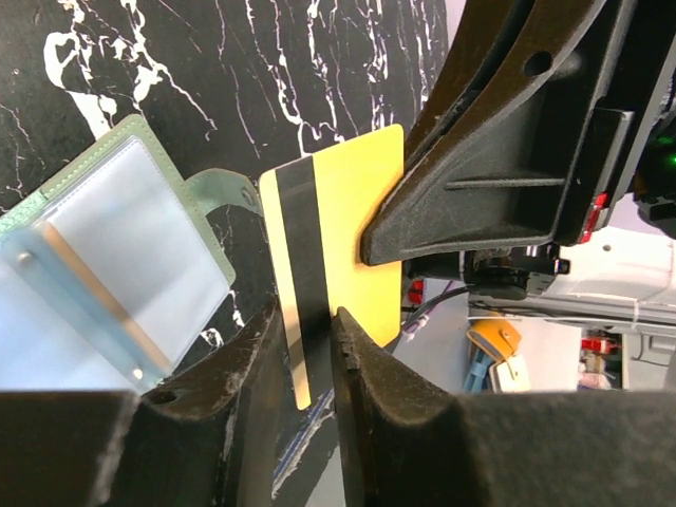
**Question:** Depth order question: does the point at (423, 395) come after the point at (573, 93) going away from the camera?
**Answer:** No

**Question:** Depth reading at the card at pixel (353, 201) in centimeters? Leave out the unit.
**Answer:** 13.8

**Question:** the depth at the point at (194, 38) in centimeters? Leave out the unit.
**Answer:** 22.4

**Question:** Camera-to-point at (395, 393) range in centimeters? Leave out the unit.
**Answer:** 7.7

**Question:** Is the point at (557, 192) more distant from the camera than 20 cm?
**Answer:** No

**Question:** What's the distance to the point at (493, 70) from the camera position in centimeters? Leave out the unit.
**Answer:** 16.0

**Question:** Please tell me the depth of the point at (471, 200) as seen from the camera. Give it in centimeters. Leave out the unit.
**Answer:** 16.2

